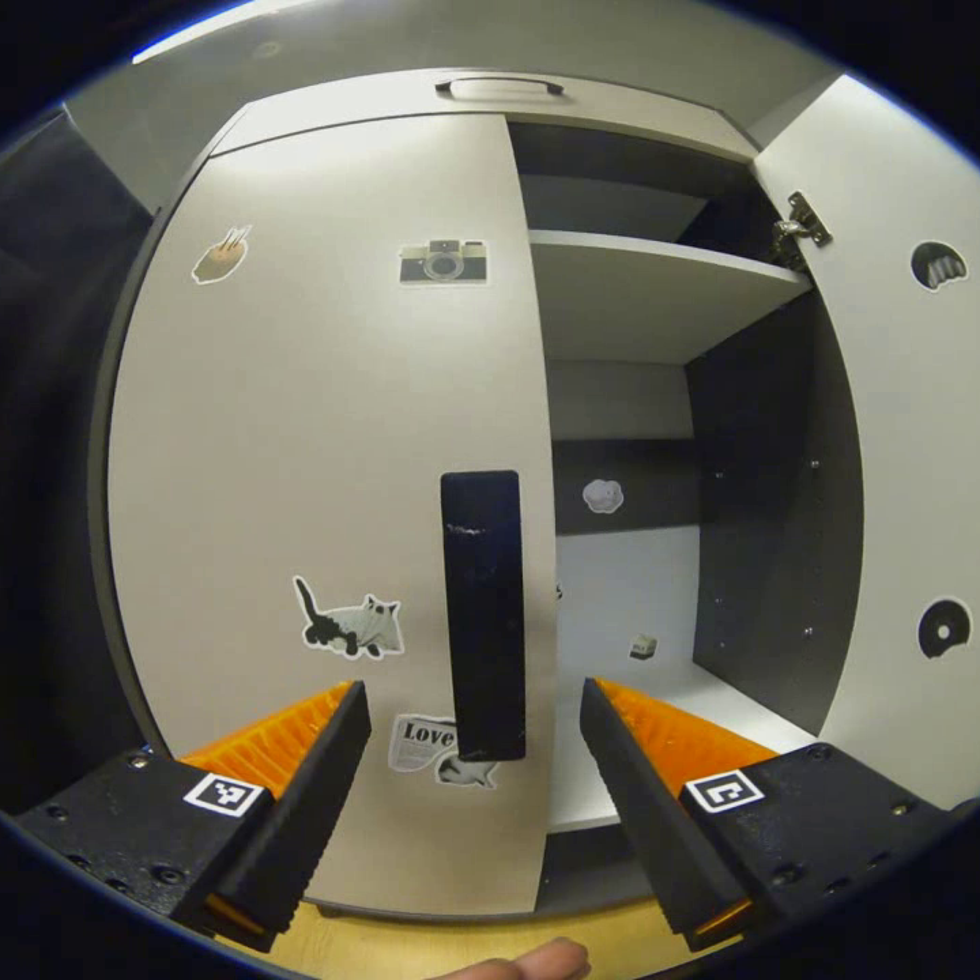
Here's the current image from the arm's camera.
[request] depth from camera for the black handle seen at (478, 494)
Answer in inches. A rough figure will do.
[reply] ~6 inches
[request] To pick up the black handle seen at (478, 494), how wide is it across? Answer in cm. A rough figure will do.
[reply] ~3 centimeters
